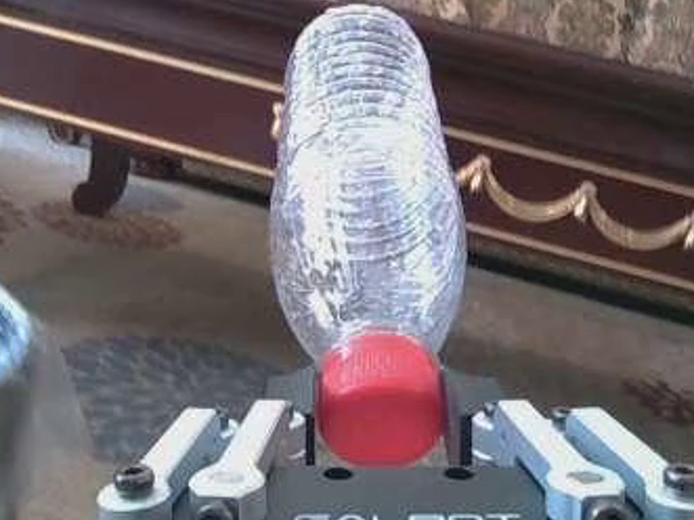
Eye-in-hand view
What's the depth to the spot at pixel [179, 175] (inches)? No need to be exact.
85 inches.
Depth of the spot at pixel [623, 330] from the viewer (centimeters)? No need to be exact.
183 centimeters.
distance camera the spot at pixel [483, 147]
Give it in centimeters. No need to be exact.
84 centimeters.
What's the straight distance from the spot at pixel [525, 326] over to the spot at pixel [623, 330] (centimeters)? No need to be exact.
29 centimeters.
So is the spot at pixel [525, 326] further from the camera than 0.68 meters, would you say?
Yes.
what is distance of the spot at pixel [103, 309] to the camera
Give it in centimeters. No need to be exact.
123 centimeters.
